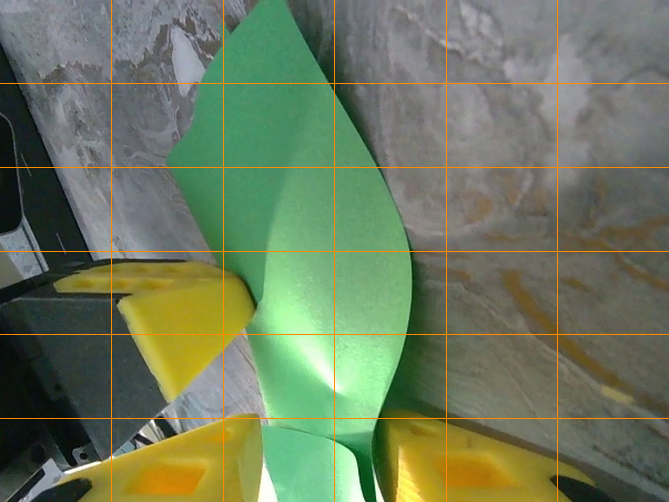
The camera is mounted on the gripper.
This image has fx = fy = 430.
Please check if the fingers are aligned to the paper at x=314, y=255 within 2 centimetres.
no

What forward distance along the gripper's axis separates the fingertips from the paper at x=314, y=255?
2.0 centimetres

